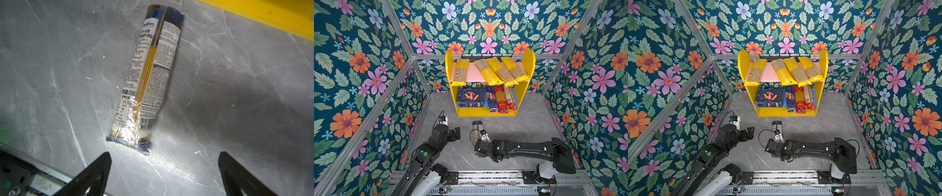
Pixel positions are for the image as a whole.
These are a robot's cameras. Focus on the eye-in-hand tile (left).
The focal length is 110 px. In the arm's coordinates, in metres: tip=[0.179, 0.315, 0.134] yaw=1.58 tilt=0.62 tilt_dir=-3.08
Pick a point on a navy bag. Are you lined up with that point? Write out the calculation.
Navy bag: pixel (147, 68)
Going straight down, the gripper lands at: (165, 131)
Error right in the picture ≈ -0.031 m
Error up in the picture ≈ 0.110 m
Picture right, in the arm's axes = (cos(yaw), sin(yaw)) = (cos(1.58), sin(1.58)) = (-0.009, 1.000)
Picture up, in the arm's axes = (-sin(yaw), cos(yaw)) = (-1.000, -0.009)
Move = error right × picture right + error up × picture up = -0.031 × (-0.009, 1.000) + 0.110 × (-1.000, -0.009) = (-0.110, -0.032) m
Goal = tip + move = (0.179, 0.315) + (-0.110, -0.032) = (0.069, 0.283) m
Distance to move = √((-0.110)² + (-0.032)²) = 0.115 m
Lined up (within 0.02 m)? 0.115 ≥ 0.02, so no
